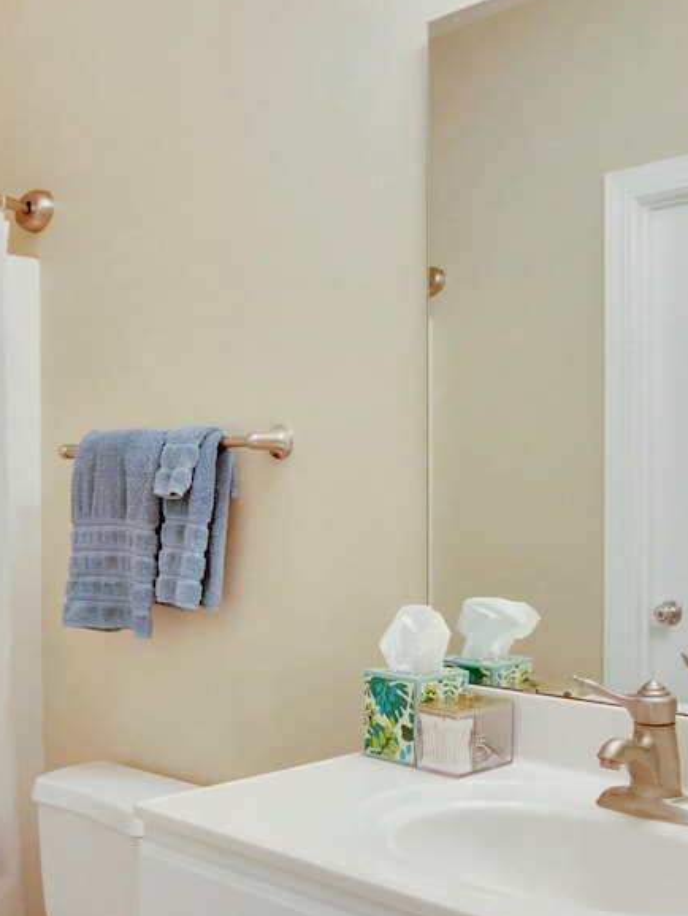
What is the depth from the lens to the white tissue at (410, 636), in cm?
152.3
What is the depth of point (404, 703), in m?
1.492
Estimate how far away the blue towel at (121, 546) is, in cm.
200.0
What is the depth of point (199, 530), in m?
1.862
